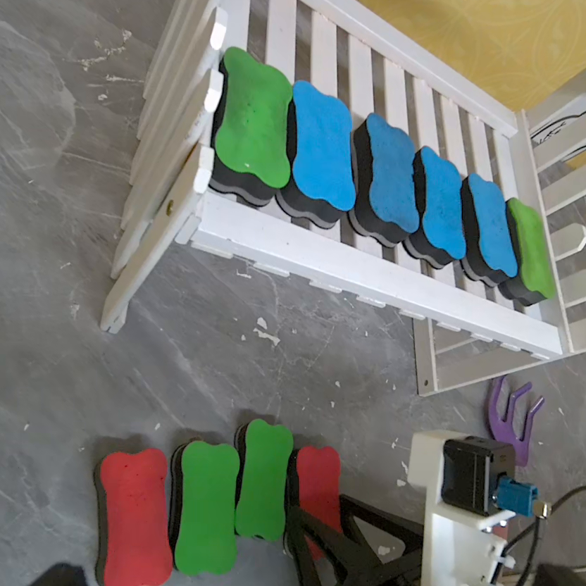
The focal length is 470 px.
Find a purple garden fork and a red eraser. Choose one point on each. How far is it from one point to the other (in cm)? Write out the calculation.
Purple garden fork: at (503, 423), depth ≈ 49.3 cm
Red eraser: at (132, 476), depth ≈ 27.2 cm
Offset in the image plane ≈ 30.9 cm
Depth offset = 49.3 - 27.2 = 22.1 cm
Total distance = √(offset in the image plane² + depth offset²) = √(30.9² + 22.1²) = 38.0 cm
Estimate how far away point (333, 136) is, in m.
0.256
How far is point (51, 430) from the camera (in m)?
0.276
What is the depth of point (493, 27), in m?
0.649
